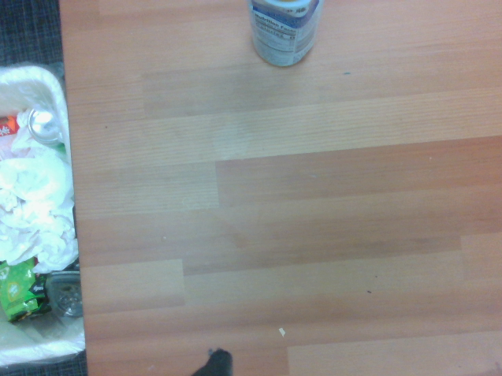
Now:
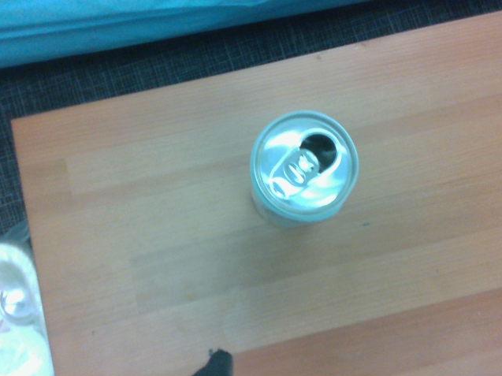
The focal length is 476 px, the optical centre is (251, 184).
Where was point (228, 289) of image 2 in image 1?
[221, 110]
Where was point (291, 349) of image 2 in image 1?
[266, 166]
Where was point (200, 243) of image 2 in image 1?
[203, 68]
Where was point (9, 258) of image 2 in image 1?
[41, 78]
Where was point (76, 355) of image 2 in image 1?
[91, 143]
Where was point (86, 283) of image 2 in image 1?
[105, 87]
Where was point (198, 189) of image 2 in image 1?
[207, 21]
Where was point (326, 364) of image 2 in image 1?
[293, 182]
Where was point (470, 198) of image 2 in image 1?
[440, 62]
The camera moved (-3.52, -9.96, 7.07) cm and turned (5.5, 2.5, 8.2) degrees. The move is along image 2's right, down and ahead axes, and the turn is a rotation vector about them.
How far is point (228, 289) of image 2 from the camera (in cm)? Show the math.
Same point in image 1: (221, 110)
Lens distortion: small
Without the rotation = (221, 110) rotated by (-5.5, -2.5, -8.2) degrees = (194, 162)
Parallax in y = 162 - 289 = -127 px
Pixels from centre = 162 - 184 = -22 px
Depth = (focal length * move down - pixels from centre * move ahead) / parallax = (476 * (-9.96) - (-22) * 7.07) / (-127) = (-4740.96 - (-155.54)) / (-127) = -4585.42 / (-127) = 36.1 cm
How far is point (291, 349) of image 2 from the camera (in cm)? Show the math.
Same point in image 1: (266, 166)
Lens distortion: small
Without the rotation = (266, 166) rotated by (-5.5, -2.5, -8.2) degrees = (246, 211)
Parallax in y = 211 - 349 = -138 px
Pixels from centre = 211 - 184 = 27 px
Depth = (focal length * move down - pixels from centre * move ahead) / parallax = (476 * (-9.96) - 27 * 7.07) / (-138) = (-4740.96 - 190.89) / (-138) = -4931.85 / (-138) = 35.7 cm
